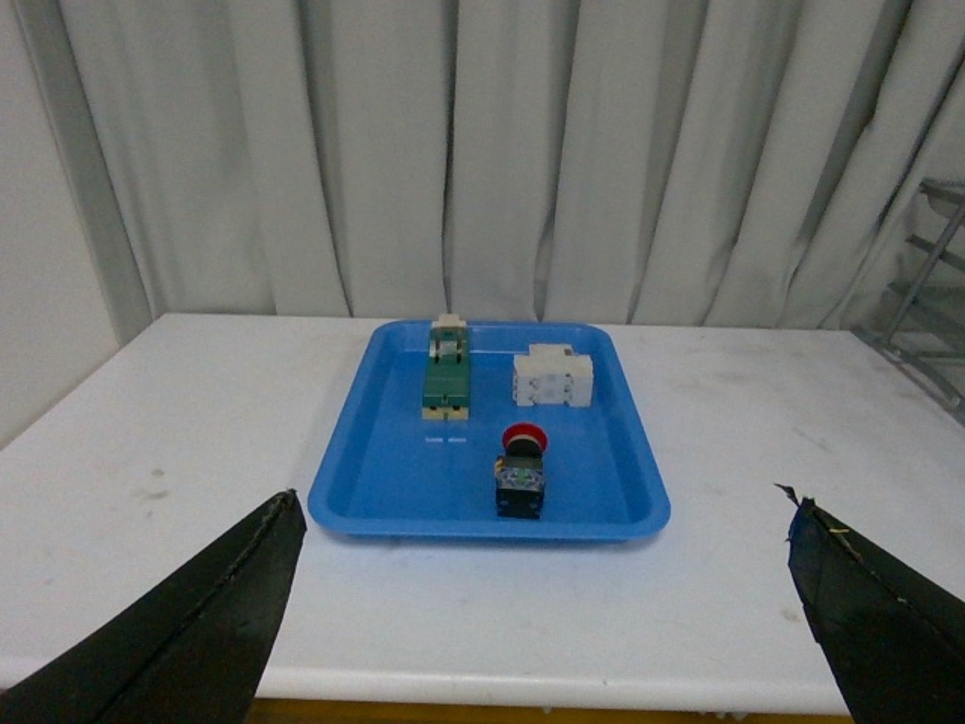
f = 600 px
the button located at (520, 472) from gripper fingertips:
35.9cm.
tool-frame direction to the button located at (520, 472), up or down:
Down.
